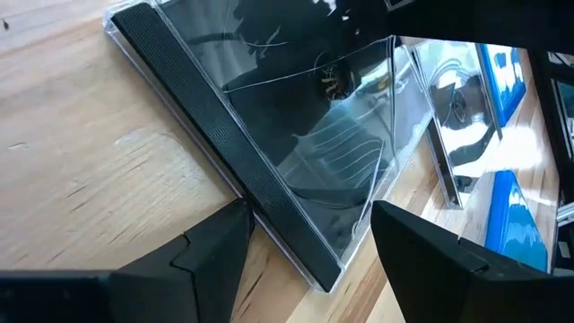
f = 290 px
### What distance is there between the spot at pixel (x=60, y=23) and the spot at pixel (x=273, y=86)? I need it in centimetres. Leave out the unit.
6

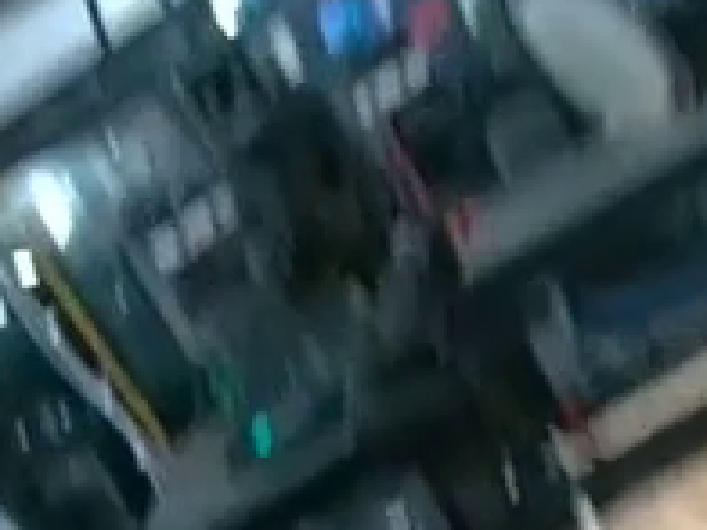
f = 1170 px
### What distance is there between the spot at pixel (x=654, y=445) and the spot at pixel (x=705, y=30)? I need it in centimetres. Leave out the unit.
29

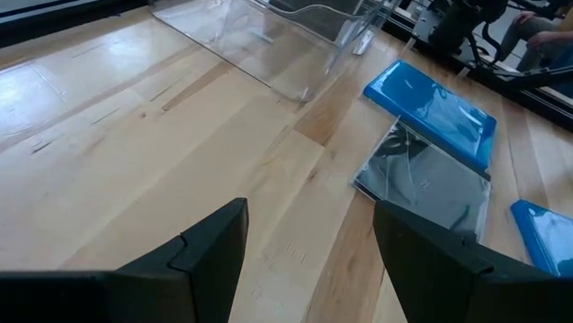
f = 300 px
### What distance is there between the spot at pixel (x=76, y=152) and the spot at pixel (x=227, y=257)? I need it in centimetres. Leave out the unit.
20

